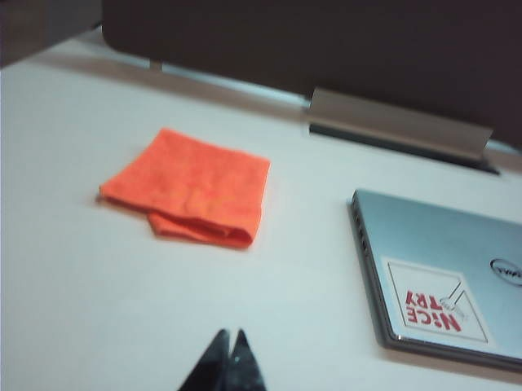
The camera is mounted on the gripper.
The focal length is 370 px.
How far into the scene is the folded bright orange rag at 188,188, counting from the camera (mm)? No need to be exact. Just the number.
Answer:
422
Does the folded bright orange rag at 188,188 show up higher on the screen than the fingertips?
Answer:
yes
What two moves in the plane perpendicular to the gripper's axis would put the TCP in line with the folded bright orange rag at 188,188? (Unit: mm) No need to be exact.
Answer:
84 to the left, then 117 down
